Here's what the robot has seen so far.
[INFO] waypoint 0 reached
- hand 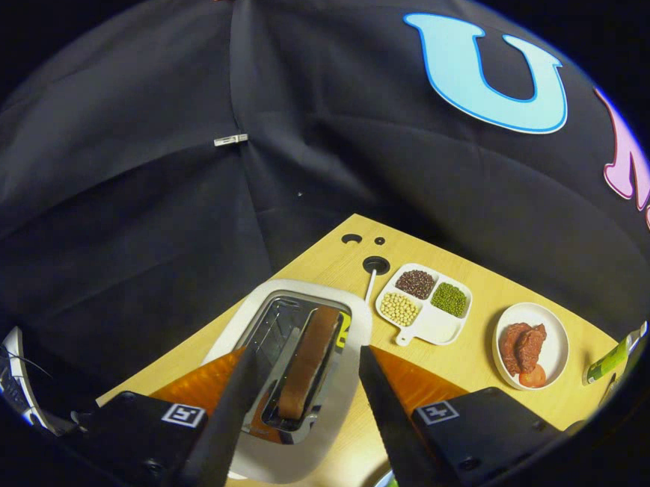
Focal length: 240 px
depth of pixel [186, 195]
approx. 59.3 cm
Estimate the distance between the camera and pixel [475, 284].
approx. 43.2 cm
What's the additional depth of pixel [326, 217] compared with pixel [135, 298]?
approx. 25.3 cm
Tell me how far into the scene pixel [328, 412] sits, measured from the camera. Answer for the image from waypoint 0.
approx. 12.9 cm
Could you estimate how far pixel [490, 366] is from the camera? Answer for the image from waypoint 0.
approx. 27.9 cm
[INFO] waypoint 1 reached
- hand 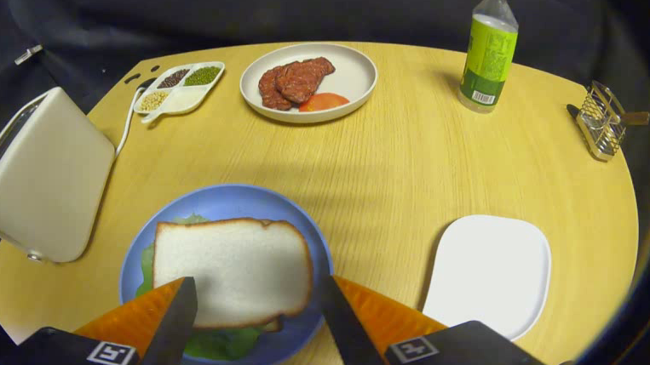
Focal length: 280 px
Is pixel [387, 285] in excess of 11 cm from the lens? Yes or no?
yes
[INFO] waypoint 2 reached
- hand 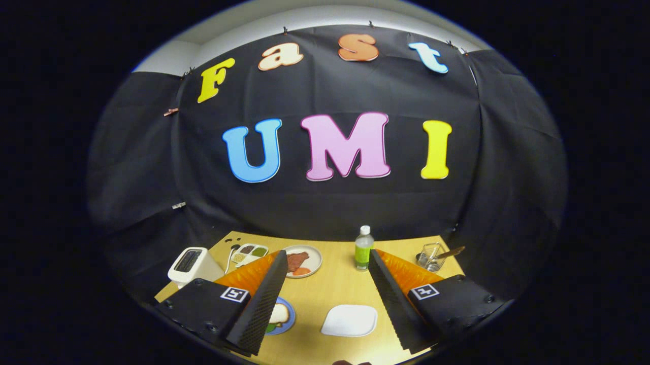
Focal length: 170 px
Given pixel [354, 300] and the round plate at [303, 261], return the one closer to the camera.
pixel [354, 300]
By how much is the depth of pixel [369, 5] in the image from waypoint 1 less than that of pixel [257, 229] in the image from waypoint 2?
42.1 cm
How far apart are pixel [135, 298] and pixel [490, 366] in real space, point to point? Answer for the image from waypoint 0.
approx. 85.5 cm
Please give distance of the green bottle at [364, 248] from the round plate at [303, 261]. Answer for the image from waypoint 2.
approx. 27.8 cm
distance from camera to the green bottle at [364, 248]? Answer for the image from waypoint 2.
approx. 48.2 cm
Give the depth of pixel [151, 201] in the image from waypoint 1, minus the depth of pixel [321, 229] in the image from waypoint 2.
-50.6 cm
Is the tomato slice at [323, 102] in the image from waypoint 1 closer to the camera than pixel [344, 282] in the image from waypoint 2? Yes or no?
yes
